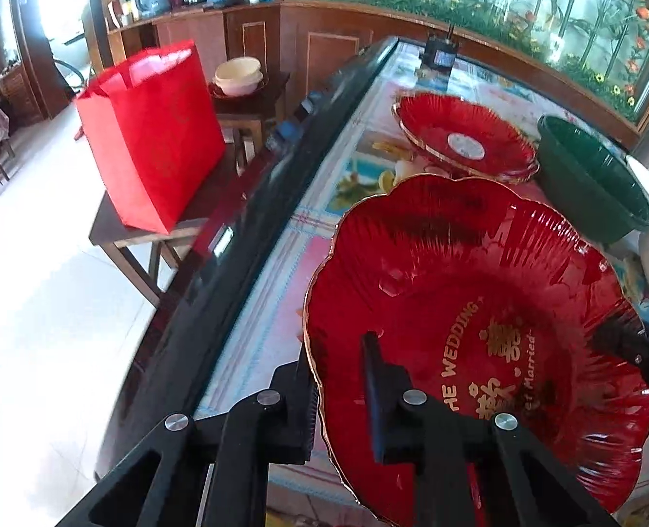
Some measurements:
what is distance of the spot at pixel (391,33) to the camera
The spot at pixel (391,33) has a depth from the camera of 93.1 cm.

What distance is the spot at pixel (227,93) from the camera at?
The picture puts the spot at pixel (227,93) at a depth of 77.9 cm.

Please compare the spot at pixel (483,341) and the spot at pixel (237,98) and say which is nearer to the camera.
When the spot at pixel (483,341) and the spot at pixel (237,98) are compared by distance to the camera, the closer is the spot at pixel (483,341).

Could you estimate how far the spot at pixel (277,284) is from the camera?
The range from the camera to the spot at pixel (277,284) is 17.7 cm.

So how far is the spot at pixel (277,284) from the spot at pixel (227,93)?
The distance from the spot at pixel (277,284) to the spot at pixel (227,93) is 84.4 cm.

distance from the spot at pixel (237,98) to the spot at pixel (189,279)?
The distance of the spot at pixel (237,98) from the spot at pixel (189,279) is about 82.4 cm.

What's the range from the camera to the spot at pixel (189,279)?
The estimated depth of the spot at pixel (189,279) from the camera is 17.7 cm.

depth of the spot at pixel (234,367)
Relative to the camera, the spot at pixel (234,367) sits at a depth of 14.9 cm.

